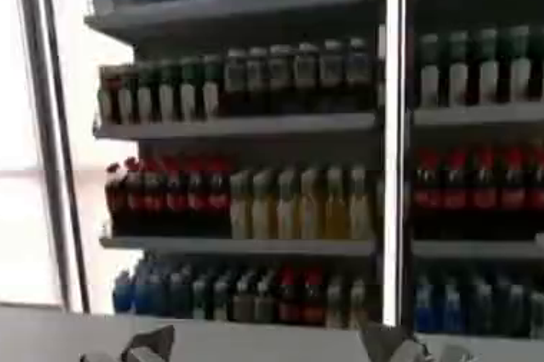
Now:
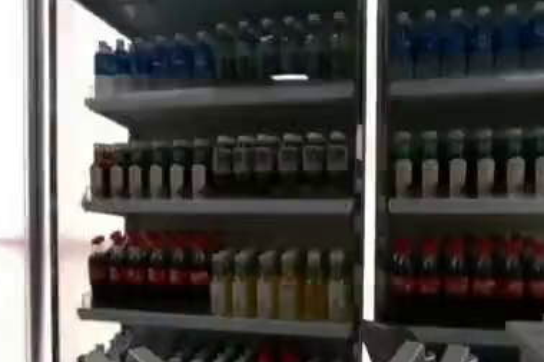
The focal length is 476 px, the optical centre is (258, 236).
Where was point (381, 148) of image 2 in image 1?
[405, 54]
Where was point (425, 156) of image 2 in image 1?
[454, 60]
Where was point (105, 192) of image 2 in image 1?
[114, 117]
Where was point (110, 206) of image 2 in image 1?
[121, 132]
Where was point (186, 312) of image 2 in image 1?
[207, 236]
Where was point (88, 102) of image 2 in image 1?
[87, 20]
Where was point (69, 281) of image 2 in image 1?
[88, 209]
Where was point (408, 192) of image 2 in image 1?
[434, 101]
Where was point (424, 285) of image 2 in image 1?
[450, 199]
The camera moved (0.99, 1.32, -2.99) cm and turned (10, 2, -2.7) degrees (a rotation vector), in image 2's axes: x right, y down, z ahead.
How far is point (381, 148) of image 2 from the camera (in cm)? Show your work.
In image 1: (405, 54)
Lens distortion: small
With the camera's turn undone = (405, 54) rotated by (-10, -2, 2.7) degrees = (386, 152)
Shift in x = 386 - 381 = 5 px, too small to triangulate
Depth ~ 124.9 cm
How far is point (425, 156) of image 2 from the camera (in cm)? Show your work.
In image 1: (454, 60)
Lens distortion: small
With the camera's turn undone = (454, 60) rotated by (-10, -2, 2.7) degrees = (432, 160)
Shift in x = 432 - 425 = 7 px, too small to triangulate
Depth ~ 131.5 cm
